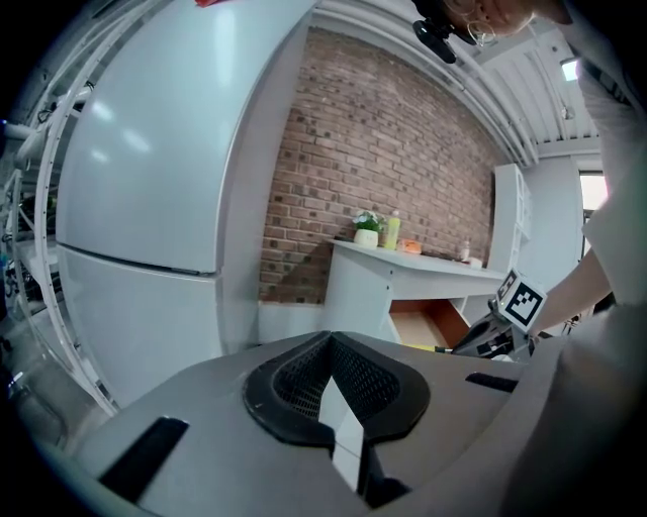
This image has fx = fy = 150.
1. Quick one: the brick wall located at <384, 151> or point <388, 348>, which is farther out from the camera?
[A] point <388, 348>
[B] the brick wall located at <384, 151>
B
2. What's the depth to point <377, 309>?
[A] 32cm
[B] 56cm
A
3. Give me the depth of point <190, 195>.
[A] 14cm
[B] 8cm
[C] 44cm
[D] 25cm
A
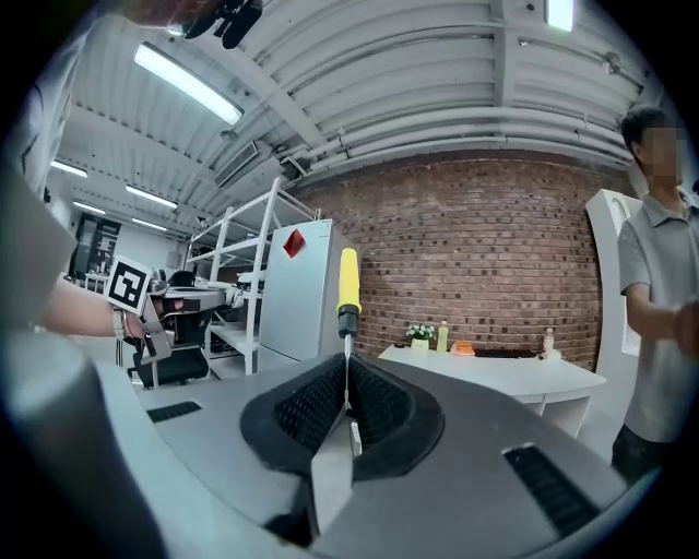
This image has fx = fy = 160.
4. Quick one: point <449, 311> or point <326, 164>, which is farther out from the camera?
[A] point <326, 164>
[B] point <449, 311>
A
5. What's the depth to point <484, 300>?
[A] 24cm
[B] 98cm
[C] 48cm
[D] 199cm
B
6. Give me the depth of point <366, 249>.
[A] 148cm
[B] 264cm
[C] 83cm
A
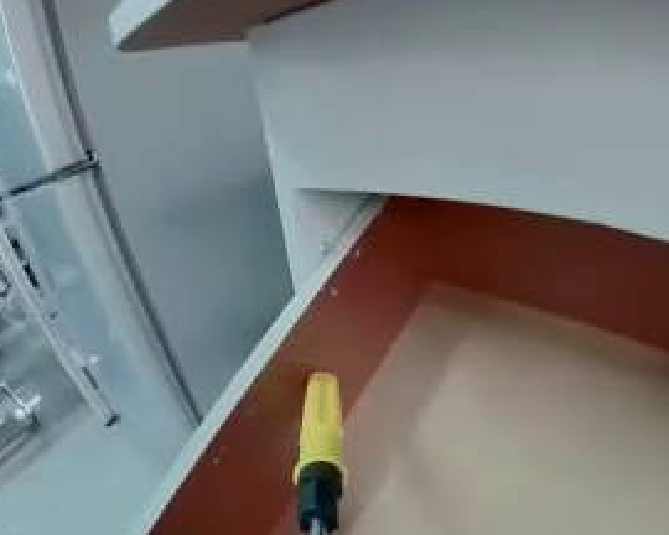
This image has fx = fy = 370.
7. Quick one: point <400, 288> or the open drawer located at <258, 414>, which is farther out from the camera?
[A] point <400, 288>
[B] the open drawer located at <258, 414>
A
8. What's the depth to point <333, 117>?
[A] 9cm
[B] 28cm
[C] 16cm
C
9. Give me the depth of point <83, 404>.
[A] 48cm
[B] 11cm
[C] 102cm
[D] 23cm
C
